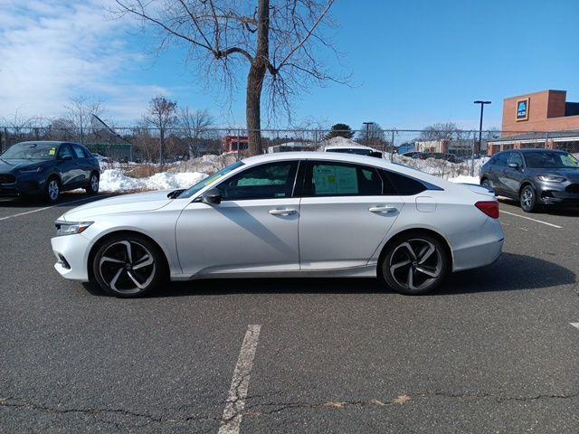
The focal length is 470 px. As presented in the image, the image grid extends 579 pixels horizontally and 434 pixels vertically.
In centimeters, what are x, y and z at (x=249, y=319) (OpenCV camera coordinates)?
(-36, 93, 425)

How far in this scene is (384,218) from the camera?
481 cm

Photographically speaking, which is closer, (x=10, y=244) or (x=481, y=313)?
(x=481, y=313)

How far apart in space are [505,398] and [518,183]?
985 cm

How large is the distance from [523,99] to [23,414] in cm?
6574

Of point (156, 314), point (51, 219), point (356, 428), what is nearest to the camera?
point (356, 428)

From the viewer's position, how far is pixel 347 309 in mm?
4496

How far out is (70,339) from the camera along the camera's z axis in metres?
3.83

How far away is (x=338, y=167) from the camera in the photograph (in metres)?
4.96

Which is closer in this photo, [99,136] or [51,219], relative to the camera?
[51,219]

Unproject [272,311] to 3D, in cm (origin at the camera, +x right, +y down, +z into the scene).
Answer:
(-16, 90, 445)

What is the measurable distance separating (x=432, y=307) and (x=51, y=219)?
808 cm

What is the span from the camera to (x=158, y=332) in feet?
13.1

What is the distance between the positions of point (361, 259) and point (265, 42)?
12094 millimetres

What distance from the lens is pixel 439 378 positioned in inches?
127

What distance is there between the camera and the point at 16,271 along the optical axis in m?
5.75

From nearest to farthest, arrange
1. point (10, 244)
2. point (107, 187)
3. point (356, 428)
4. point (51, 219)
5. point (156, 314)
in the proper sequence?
1. point (356, 428)
2. point (156, 314)
3. point (10, 244)
4. point (51, 219)
5. point (107, 187)

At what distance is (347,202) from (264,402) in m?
2.43

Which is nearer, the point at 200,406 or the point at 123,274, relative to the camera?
the point at 200,406

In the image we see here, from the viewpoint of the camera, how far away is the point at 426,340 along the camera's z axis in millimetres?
3826

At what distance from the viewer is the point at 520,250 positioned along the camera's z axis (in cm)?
701

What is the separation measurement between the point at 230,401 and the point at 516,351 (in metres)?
2.25

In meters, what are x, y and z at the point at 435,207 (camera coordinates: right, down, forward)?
(1.52, -0.10, 4.88)
